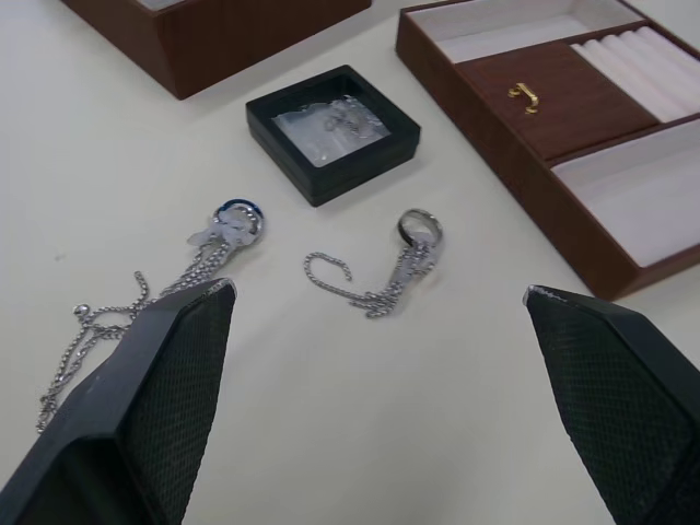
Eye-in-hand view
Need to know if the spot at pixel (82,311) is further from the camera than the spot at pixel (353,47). Nope
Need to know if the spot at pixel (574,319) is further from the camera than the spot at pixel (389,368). Nope
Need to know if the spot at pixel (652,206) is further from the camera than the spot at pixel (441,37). Nope
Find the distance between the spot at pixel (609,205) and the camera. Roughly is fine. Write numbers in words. Twenty-two centimetres
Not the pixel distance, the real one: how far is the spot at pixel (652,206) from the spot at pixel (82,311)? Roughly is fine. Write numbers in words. Twenty-eight centimetres
